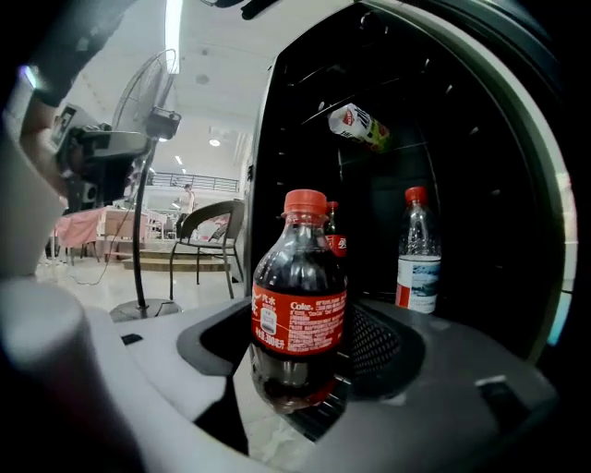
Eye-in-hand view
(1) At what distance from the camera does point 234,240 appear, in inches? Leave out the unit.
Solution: 40.4
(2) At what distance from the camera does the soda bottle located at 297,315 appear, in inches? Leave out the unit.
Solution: 2.8
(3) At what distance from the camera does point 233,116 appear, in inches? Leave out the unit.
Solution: 93.5
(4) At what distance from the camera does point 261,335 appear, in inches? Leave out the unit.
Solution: 3.0
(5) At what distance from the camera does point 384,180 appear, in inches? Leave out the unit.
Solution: 14.2
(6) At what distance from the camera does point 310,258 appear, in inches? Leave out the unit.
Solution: 3.4
